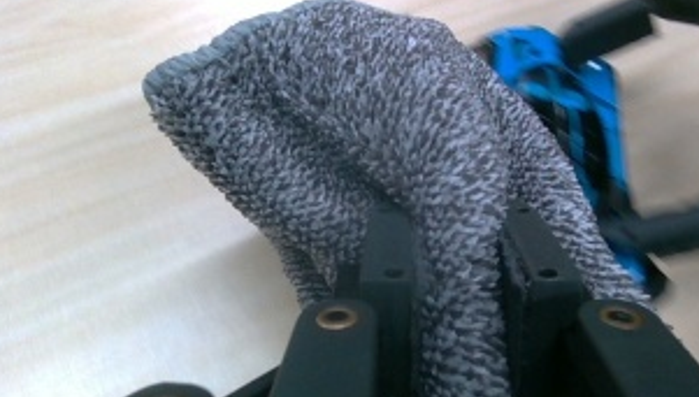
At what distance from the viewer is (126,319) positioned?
0.183 m

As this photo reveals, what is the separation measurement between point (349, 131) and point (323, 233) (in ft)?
0.072

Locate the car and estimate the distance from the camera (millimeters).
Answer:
(567,91), 219 millimeters

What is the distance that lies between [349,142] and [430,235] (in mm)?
28

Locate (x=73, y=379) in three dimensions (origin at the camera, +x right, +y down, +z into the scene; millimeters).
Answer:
(-90, 60, 174)

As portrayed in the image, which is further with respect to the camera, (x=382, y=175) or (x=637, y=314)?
(x=382, y=175)

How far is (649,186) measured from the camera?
9.08 inches

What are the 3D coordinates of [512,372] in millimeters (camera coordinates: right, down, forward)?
(26, 28, 78)

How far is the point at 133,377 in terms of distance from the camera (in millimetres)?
175

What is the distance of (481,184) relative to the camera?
0.093m

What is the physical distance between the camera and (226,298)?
190mm

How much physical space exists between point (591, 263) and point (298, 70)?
0.073m

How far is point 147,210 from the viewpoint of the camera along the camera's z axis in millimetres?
202

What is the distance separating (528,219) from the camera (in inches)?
3.53

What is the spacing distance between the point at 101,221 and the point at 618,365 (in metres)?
0.188

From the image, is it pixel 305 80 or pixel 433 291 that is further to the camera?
pixel 305 80

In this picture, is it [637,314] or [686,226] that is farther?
[686,226]

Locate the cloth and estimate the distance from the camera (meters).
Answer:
(375, 112), 0.103 meters

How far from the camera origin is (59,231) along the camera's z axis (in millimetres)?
195
